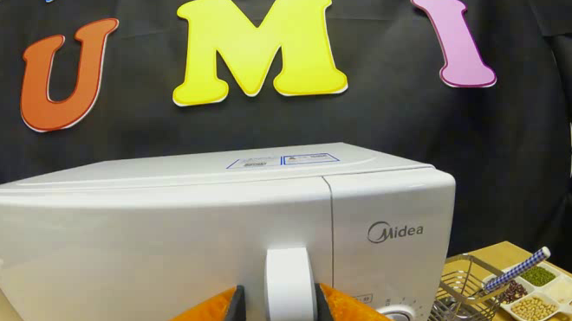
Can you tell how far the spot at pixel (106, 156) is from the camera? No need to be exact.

473mm

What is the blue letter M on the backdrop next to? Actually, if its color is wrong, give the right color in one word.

Yellow

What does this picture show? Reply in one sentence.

It shows a close view of a white microwave in front of a black backdrop with colorful letters, with a wire basket and a divided dish of beans or grains beside it.

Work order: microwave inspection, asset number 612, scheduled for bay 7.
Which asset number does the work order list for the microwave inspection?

The work order lists asset number 612.

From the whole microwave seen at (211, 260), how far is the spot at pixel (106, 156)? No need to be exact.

474mm

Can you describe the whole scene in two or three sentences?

A white Midea microwave stands in front of a black backdrop decorated with large colorful letters. To its right, a wire basket and a white divided dish holding small beans or grains sit on a wooden surface. Part of a gripper with orange pieces shows at the bottom edge.

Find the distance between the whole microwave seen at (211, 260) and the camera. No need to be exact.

131mm

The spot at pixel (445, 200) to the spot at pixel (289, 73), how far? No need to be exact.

448mm

